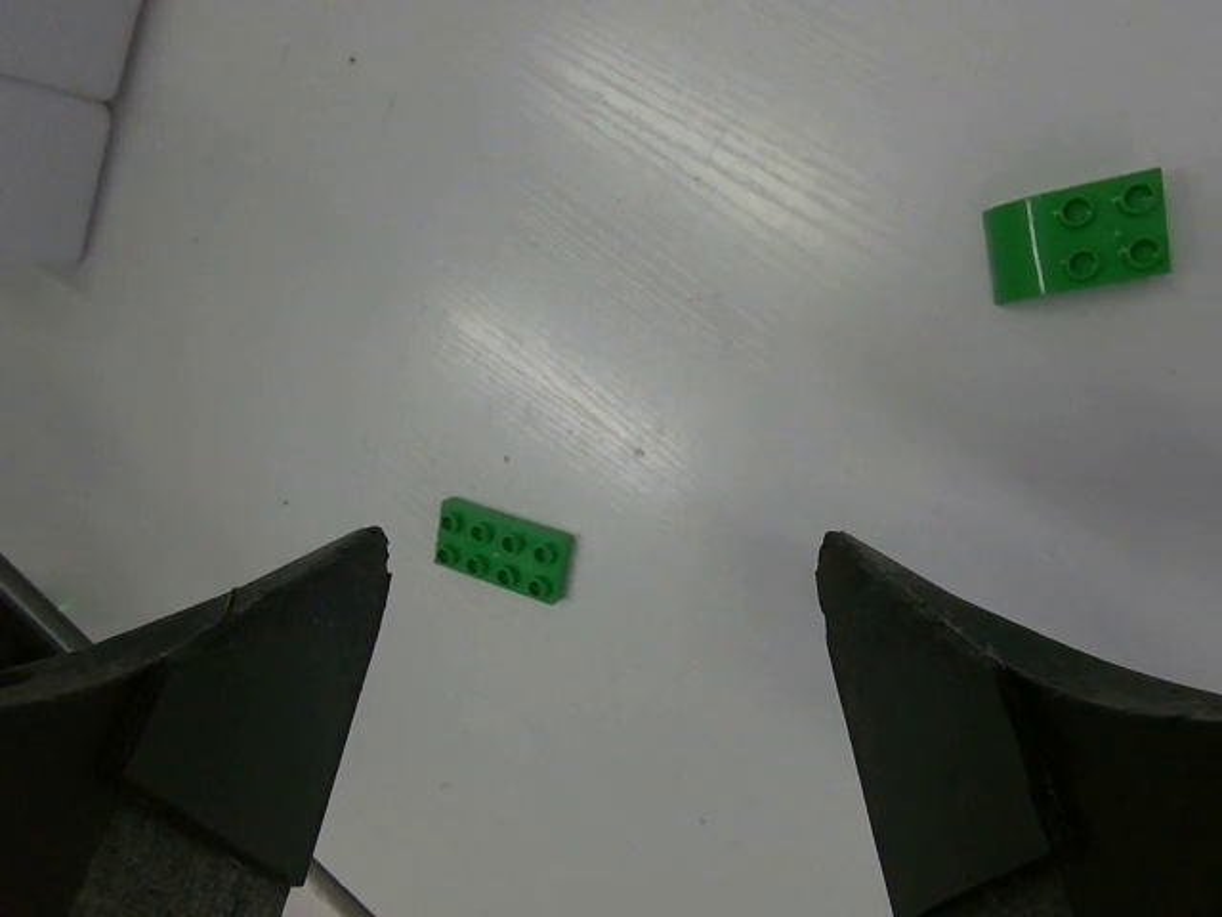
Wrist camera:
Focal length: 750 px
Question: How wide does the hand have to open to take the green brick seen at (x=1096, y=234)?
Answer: around 3.1 centimeters

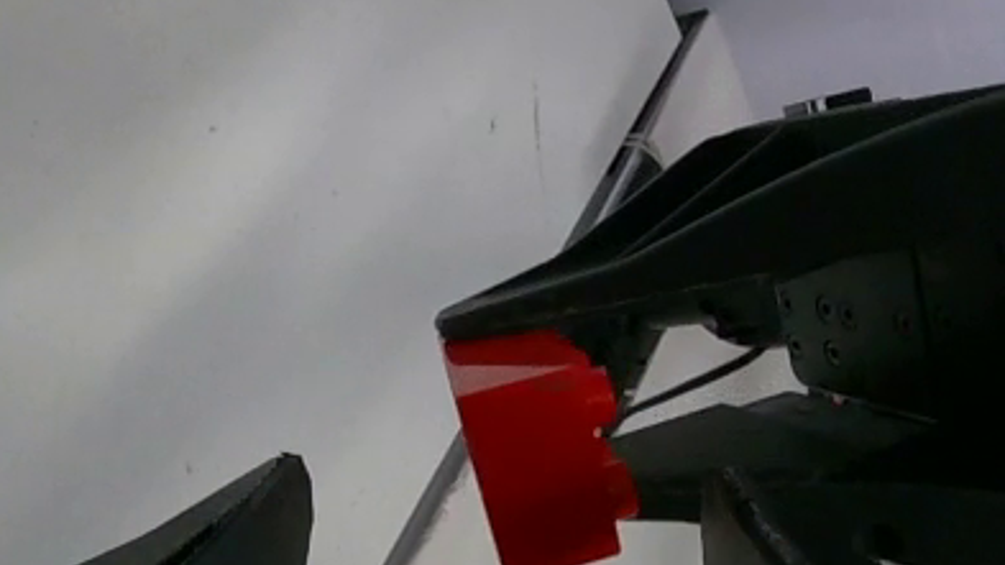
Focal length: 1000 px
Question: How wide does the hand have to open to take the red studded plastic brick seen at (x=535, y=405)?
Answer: around 2.0 centimeters

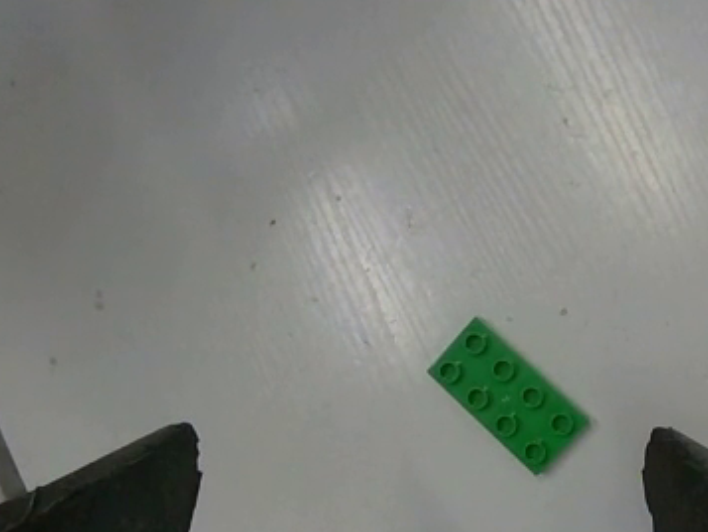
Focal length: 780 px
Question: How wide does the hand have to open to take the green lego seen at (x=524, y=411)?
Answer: around 3.0 centimeters

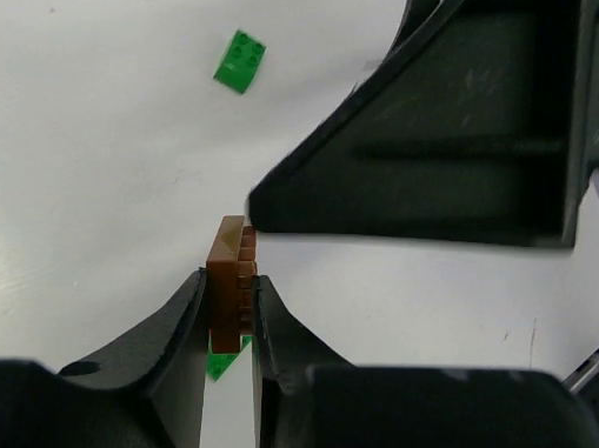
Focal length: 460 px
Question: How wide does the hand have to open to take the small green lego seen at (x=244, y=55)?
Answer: around 3.3 centimeters

